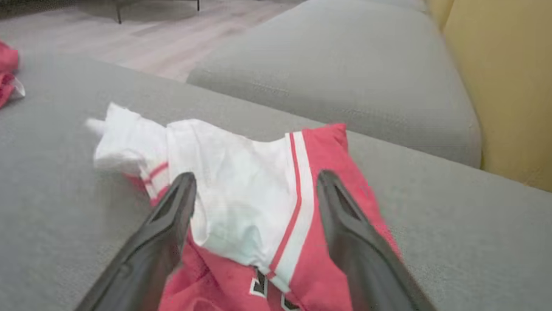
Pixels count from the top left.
How far does the spot at pixel [290, 213] lie from the point of view of this shot? No need to be exact.
20 cm
quick q: the spot at pixel [48, 13] farther from cam than the spot at pixel [491, 98]?
Yes
For this photo, is the spot at pixel [53, 12] or the spot at pixel [279, 86] closer to the camera?
The spot at pixel [279, 86]
Depth reading at the spot at pixel [211, 43]? No need to be exact.
173 cm
What's the 3D distance the spot at pixel [491, 98] to the spot at pixel [211, 43]? No need to be exact.
149 cm
Let me know the depth of the spot at pixel [354, 35]. No need to be exact.
75 cm
